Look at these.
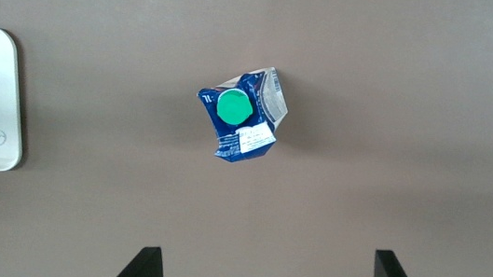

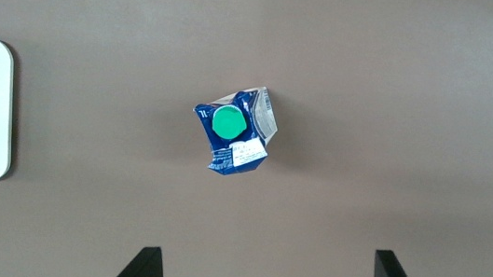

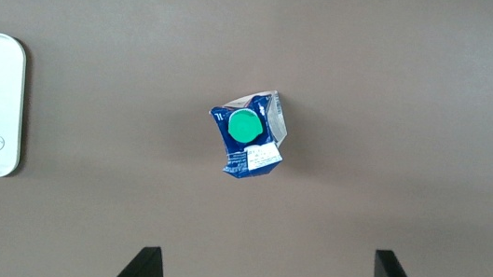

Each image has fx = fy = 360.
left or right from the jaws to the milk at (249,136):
left
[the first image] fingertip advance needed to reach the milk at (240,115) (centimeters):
18.7
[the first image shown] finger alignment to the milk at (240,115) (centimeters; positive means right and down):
[-4.0, -5.0]
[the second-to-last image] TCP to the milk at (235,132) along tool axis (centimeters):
20.4
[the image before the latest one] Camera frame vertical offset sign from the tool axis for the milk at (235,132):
up
